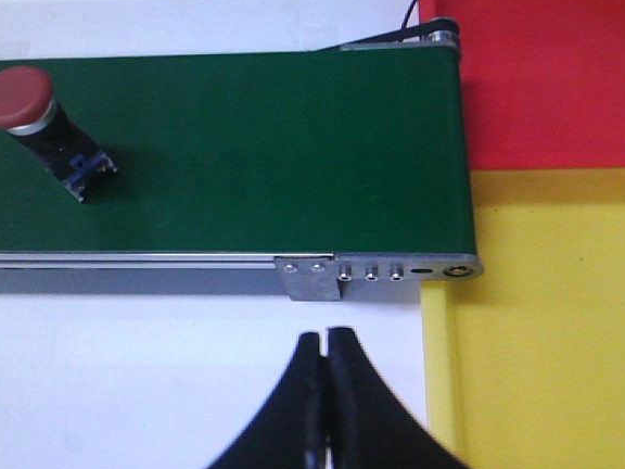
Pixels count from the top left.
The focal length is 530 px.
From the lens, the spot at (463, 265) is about 28.5 centimeters away.
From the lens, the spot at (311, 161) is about 31.9 centimeters away.
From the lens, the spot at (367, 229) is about 29.6 centimeters away.
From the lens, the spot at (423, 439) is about 7.3 centimeters away.
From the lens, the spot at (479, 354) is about 32.6 centimeters away.
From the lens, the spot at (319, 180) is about 31.3 centimeters away.
